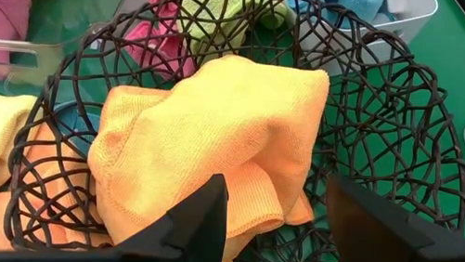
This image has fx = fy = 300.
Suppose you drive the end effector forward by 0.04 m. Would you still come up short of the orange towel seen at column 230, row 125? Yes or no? Yes.
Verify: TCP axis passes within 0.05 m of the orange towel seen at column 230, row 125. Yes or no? Yes.
